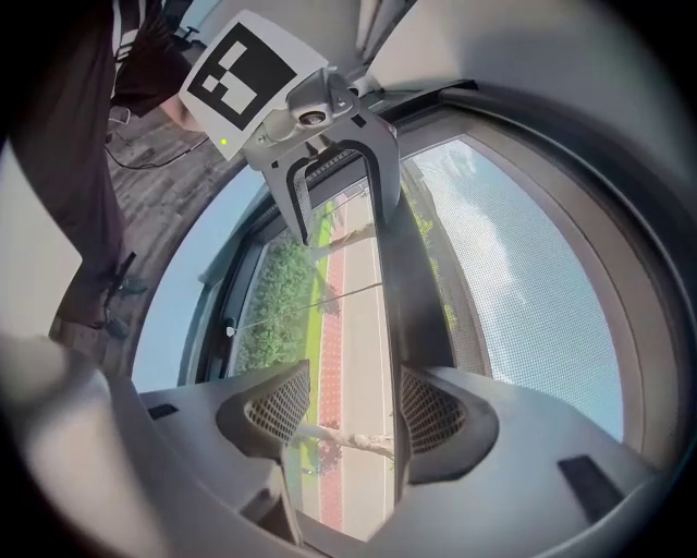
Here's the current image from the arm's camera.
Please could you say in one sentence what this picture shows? Two robotic grippers are positioned at a dark-framed window that looks out on greenery and paving, while a person stands indoors to the left.
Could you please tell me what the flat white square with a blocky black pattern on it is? A printed fiducial marker.
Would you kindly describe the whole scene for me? A fisheye view shows gripper jaws in the foreground and another gripper with a black-and-white marker facing them, both around a dark window frame. Through the glass there are green trees, a strip of grass, a reddish path and a pale paved strip, with blue sky and cloud seen to the right. On the left, a person in dark clothing stands on a grey wood-look floor.
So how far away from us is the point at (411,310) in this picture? about 12.0cm
